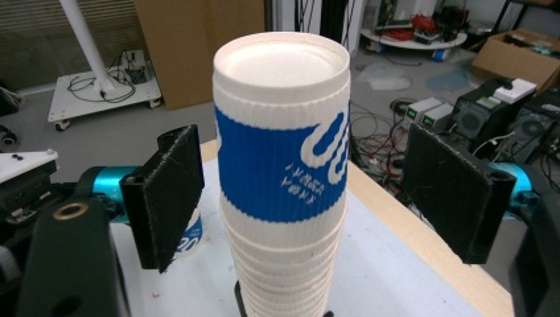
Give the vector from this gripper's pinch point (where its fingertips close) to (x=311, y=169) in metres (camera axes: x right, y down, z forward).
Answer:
(0.004, -0.001, 0.011)

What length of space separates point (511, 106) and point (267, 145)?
161.7 centimetres

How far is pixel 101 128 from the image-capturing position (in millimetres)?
1762

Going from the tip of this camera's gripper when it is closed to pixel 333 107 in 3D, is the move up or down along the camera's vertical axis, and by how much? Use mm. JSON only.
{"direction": "up", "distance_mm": 26}

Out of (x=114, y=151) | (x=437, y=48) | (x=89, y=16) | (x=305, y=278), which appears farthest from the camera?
(x=437, y=48)

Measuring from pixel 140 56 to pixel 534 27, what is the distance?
10.500 ft

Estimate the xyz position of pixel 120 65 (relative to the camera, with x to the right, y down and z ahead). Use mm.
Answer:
(-1163, -676, 2084)

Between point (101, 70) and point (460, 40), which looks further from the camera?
point (460, 40)

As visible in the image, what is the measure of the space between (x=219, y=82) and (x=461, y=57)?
3073 millimetres

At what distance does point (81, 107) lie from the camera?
70.69 inches

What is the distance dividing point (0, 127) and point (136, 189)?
2149 mm

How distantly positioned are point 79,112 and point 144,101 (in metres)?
0.38

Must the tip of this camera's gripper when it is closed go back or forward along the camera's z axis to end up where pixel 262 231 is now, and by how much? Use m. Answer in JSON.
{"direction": "forward", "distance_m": 0.031}

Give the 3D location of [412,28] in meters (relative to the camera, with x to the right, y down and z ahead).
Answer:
(1.163, -1.136, 2.503)

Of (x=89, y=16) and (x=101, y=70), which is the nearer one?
(x=101, y=70)

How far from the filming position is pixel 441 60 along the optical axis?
2.50 meters

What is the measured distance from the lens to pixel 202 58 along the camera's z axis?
1812mm

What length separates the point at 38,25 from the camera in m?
1.98

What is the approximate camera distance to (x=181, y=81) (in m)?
1.85

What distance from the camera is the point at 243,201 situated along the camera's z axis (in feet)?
0.45

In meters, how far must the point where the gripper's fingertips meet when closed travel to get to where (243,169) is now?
0.03

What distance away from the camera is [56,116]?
1725 mm

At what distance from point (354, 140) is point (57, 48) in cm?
222.6

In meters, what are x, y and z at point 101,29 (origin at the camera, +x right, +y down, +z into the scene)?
(-1.326, -0.949, 2.108)

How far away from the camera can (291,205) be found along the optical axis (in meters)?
0.13

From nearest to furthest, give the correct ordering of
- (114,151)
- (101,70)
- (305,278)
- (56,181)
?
(305,278), (56,181), (114,151), (101,70)

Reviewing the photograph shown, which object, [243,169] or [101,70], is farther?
[101,70]
